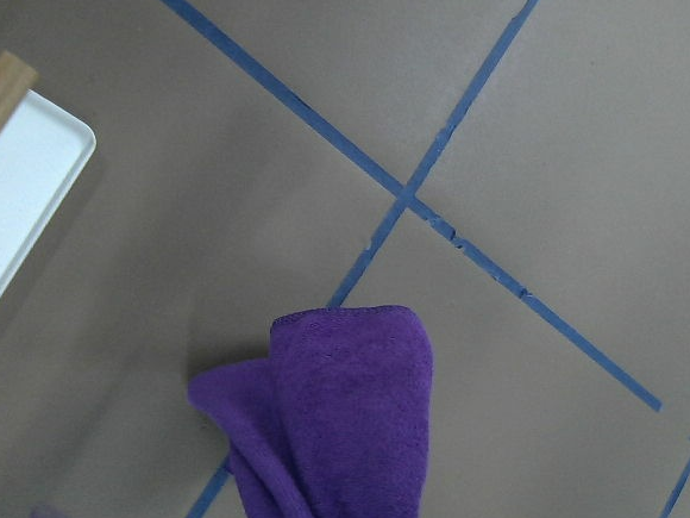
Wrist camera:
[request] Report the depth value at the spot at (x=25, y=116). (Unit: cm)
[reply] 30.9 cm
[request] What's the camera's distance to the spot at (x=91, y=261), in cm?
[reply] 32.7 cm
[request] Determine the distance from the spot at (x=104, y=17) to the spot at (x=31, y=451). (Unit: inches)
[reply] 10.1 in
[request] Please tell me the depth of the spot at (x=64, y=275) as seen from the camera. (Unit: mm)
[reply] 322 mm
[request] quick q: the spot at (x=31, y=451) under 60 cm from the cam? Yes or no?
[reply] yes
